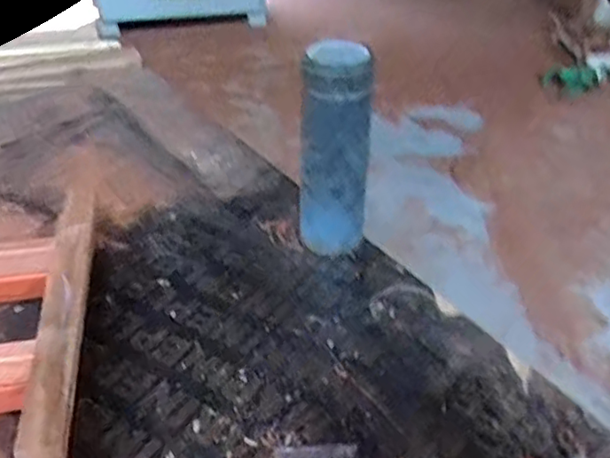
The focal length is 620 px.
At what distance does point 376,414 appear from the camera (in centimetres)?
50.1

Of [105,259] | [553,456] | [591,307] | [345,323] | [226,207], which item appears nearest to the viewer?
[553,456]

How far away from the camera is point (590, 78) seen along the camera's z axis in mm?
2276

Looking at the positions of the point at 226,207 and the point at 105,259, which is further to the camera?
the point at 226,207

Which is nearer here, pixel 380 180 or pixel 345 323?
pixel 345 323

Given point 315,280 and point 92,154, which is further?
point 92,154

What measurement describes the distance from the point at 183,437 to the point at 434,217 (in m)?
1.411

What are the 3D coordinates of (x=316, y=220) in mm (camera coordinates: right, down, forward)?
(11, -9, 638)

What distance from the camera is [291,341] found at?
0.561 m

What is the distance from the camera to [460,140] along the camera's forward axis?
2.129 metres

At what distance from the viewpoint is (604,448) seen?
47.5 centimetres

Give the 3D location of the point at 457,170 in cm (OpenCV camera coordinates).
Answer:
(55.8, -21.3, 226.5)

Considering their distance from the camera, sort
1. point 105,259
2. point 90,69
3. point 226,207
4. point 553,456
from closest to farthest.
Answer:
point 553,456
point 105,259
point 226,207
point 90,69

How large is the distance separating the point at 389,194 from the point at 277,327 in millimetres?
1272

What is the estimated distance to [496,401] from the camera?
20.12 inches

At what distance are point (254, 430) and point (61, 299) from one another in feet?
0.633

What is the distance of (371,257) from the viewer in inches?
25.77

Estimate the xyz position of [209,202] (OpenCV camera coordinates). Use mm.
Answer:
(-114, -31, 741)

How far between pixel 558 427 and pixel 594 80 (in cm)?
210.2

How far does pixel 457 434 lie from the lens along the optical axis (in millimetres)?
485

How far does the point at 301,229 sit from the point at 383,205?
3.773 feet

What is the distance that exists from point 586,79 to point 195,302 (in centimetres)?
214.6

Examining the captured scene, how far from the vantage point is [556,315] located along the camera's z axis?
165.4cm
